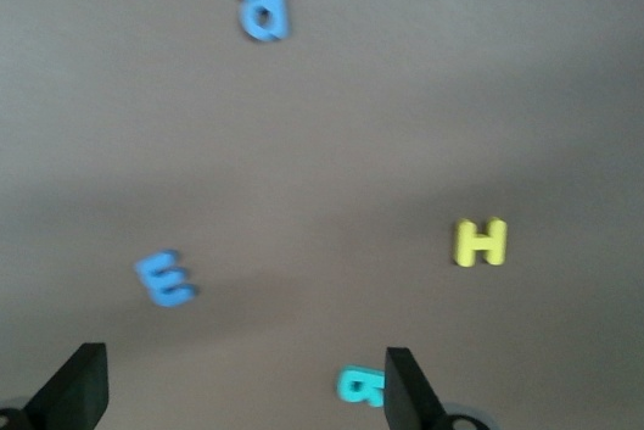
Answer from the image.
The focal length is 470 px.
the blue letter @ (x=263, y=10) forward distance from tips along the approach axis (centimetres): 12.5
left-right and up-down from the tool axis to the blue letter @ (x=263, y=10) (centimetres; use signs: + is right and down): [0.3, -15.8]
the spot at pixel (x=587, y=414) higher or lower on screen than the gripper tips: lower
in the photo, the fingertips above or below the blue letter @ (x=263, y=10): below
